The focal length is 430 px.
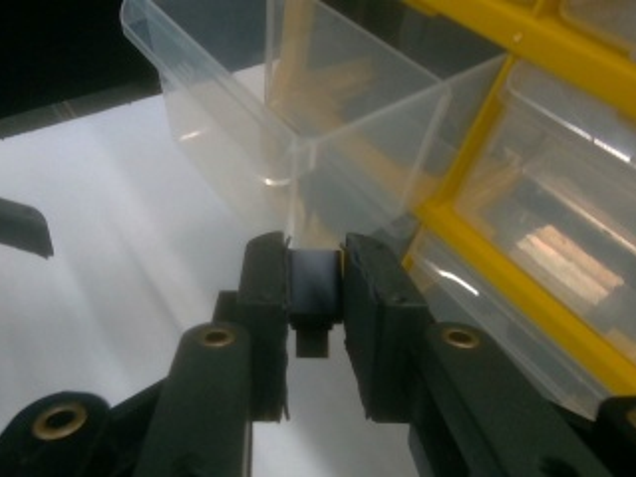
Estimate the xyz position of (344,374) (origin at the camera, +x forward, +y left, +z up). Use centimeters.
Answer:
(29.1, -1.7, -9.1)

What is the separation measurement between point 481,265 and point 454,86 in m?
0.097

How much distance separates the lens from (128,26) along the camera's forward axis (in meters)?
0.173

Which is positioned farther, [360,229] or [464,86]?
[360,229]

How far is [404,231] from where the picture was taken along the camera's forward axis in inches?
9.81

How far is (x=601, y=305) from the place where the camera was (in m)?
0.192

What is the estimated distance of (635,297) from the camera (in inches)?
7.14

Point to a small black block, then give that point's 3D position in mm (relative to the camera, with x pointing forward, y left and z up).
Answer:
(313, 285), at (90, 1, -10)

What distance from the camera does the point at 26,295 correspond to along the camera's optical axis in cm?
28.7

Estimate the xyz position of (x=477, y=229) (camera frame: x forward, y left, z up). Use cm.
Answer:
(22.3, -7.9, 0.4)

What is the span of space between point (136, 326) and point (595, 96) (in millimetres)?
278

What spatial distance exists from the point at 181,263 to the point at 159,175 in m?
0.100

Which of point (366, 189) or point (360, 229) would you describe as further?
point (360, 229)

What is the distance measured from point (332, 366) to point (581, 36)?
222 millimetres

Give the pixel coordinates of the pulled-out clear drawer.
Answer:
(293, 110)

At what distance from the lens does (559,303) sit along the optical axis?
8.07 inches

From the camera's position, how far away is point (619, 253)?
0.585ft

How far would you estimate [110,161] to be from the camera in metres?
0.380

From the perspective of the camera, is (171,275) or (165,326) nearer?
(165,326)
